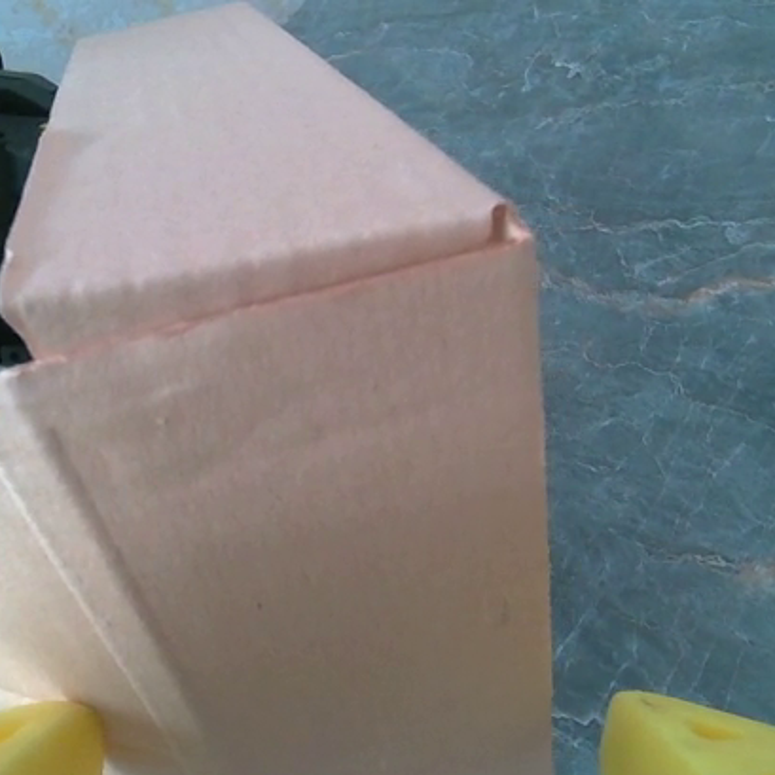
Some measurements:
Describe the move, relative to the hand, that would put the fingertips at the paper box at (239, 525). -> 0.4 inches left, 1.3 inches up and 0.2 inches back to reach the paper box.
